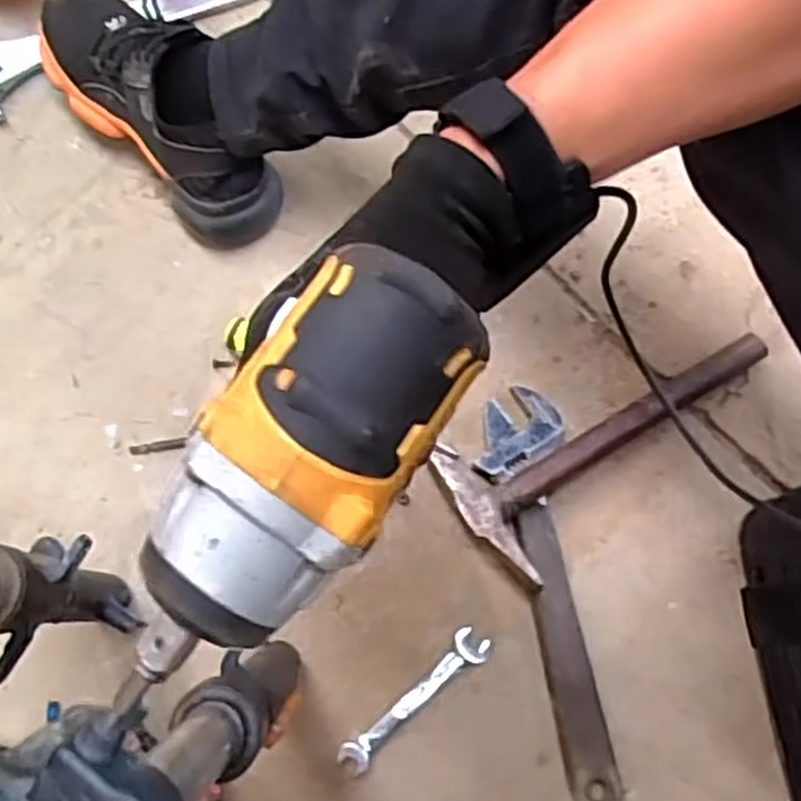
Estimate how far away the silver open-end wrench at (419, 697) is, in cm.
58.1
